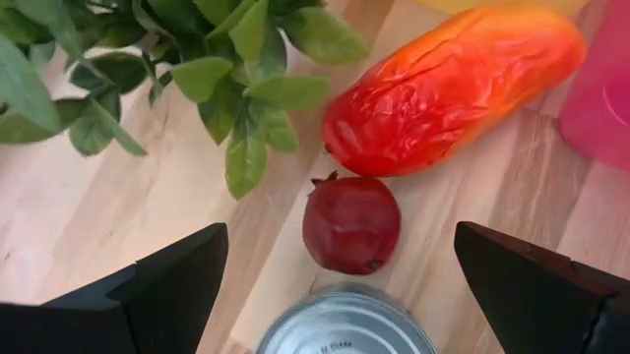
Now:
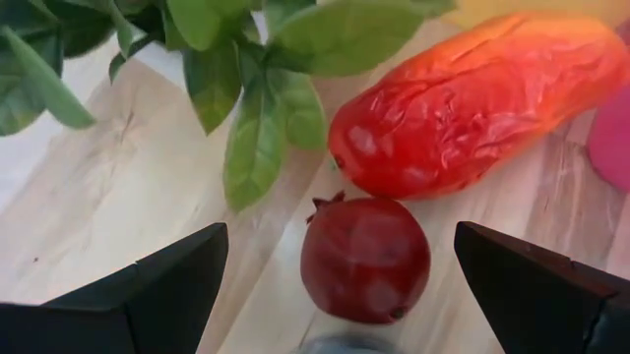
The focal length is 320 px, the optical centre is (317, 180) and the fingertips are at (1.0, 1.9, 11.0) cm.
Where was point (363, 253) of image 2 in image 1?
[343, 222]
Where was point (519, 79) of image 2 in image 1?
[470, 73]
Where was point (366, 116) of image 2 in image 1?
[347, 112]
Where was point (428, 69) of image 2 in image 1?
[393, 71]
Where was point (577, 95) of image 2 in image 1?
[526, 82]
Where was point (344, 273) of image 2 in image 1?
[330, 238]
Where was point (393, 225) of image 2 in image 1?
[369, 199]
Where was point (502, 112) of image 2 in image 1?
[455, 103]
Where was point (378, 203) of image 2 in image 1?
[359, 182]
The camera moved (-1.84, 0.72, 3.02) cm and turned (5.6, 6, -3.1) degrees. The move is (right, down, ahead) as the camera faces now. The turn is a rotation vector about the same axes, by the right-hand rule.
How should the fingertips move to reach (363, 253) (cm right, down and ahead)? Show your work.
Match in image 1: (343, 222)
Lens distortion: small
With the camera's turn undone = (343, 222) rotated by (-5.6, -6, 3.1) degrees = (306, 255)
Shift in x = 306 - 363 = -57 px
Pixels from centre = 306 - 317 = -11 px
Depth = (focal length * move right - pixels from centre * move ahead) / shift = (320 * (-1.84) - (-11) * 3.02) / (-57) = (-588.8 - (-33.22)) / (-57) = -555.58 / (-57) = 9.7 cm
Right of the camera = (x - centre x) * depth / focal length = (363 - 317) * 9.7 / 320 = 1.4 cm
Down from the camera = (y - centre y) * depth / focal length = (253 - 180) * 9.7 / 320 = 2.2 cm
From the fingertips = (right, down, depth) - fingertips = (1.4, 2.2, 9.7) - (1.0, 1.9, 11.0) = (0.4, 0.3, -1.3) cm
Would closing now pinch that exact spot? yes
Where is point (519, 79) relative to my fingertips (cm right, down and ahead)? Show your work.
Match in image 1: (470, 73)
Lens distortion: small
With the camera's turn undone = (470, 73) rotated by (-5.6, -6, 3.1) degrees = (432, 117)
Shift in x = 432 - 519 = -87 px
Pixels from centre = 432 - 317 = 115 px
Depth = (focal length * move right - pixels from centre * move ahead) / shift = (320 * (-1.84) - 115 * 3.02) / (-87) = (-588.8 - 347.3) / (-87) = -936.1 / (-87) = 10.8 cm
Right of the camera = (x - centre x) * depth / focal length = (519 - 317) * 10.8 / 320 = 6.8 cm
Down from the camera = (y - centre y) * depth / focal length = (79 - 180) * 10.8 / 320 = -3.4 cm
From the fingertips = (right, down, depth) - fingertips = (6.8, -3.4, 10.8) - (1.0, 1.9, 11.0) = (5.8, -5.3, -0.2) cm
Would closing now pinch that exact spot? no
